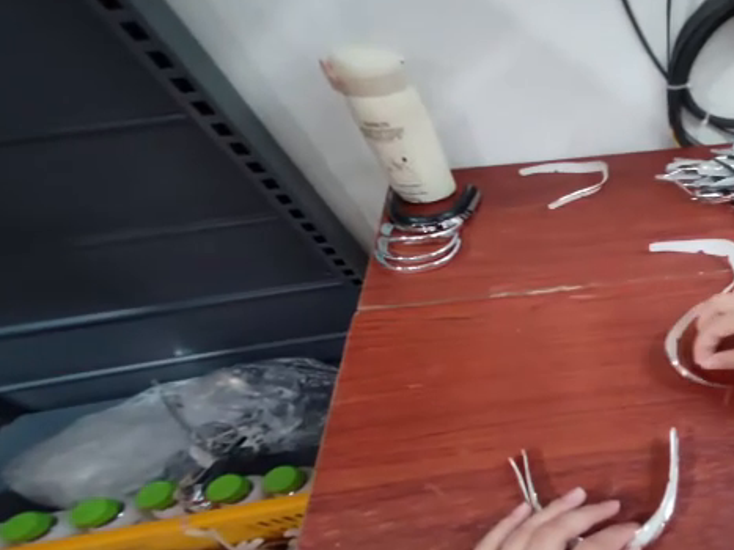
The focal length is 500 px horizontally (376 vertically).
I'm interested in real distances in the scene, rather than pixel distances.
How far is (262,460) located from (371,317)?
1.677ft

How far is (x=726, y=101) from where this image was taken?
50.1cm

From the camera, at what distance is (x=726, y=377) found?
283 mm

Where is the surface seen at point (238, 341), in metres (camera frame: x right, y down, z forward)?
(-0.188, 0.147, 0.964)

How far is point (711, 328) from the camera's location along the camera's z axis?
10.89 inches

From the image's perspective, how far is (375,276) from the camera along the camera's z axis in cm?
51.7

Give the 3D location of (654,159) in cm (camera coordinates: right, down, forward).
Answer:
(32.2, -19.5, 54.4)

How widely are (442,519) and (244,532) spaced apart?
0.456 metres

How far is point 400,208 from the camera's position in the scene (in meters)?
0.599

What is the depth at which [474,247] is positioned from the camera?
0.508 meters

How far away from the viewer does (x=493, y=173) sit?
0.603m

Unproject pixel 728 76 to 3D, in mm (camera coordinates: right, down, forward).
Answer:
(379, -310, 484)

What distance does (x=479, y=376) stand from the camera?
0.374 meters

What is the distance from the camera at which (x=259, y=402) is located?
89.6cm
